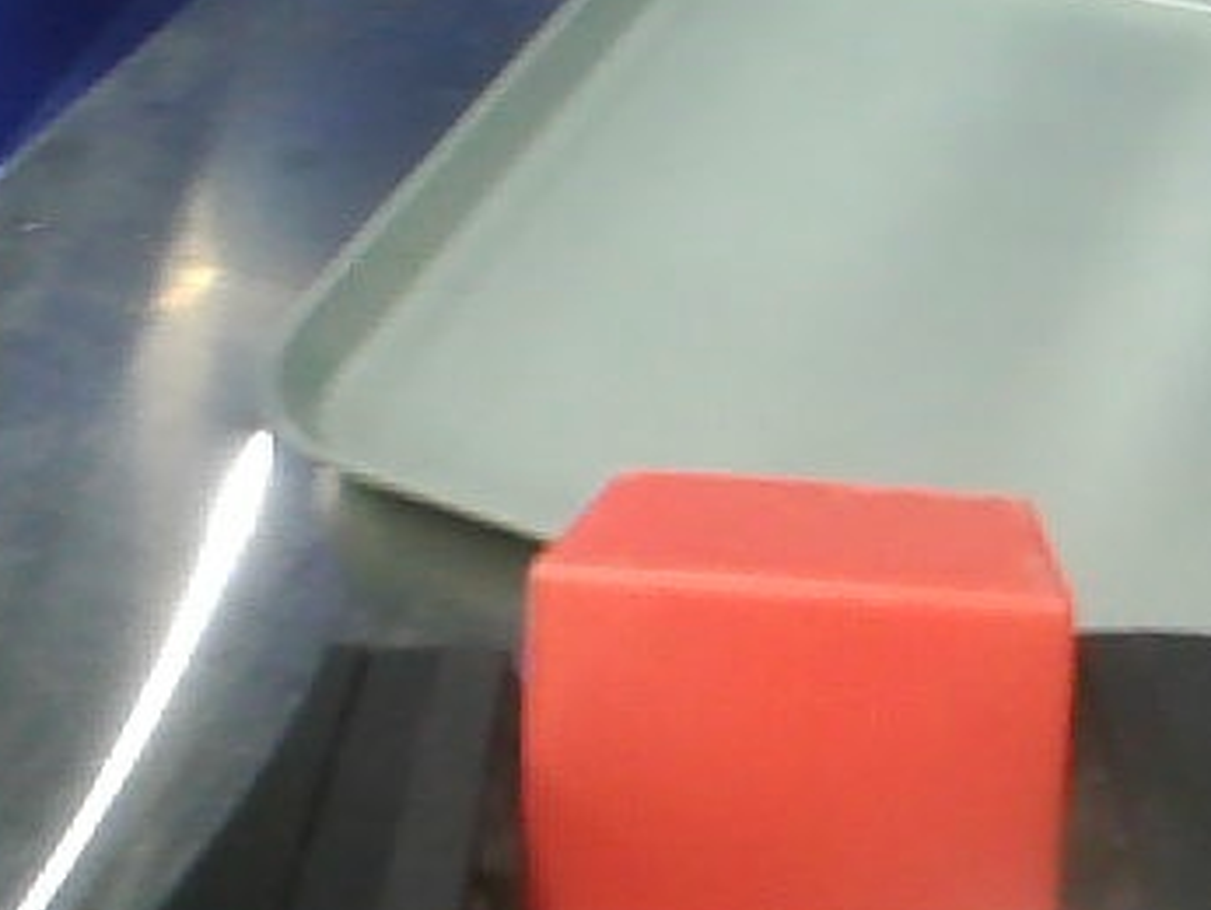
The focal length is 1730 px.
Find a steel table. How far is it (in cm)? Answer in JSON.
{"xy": [92, 456], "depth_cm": 38.3}
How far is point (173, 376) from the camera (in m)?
0.398
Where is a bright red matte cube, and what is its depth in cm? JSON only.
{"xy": [796, 785], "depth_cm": 10.2}
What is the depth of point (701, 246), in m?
0.410
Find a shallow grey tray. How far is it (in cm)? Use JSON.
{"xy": [1209, 281], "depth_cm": 38.5}
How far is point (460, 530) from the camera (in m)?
0.358
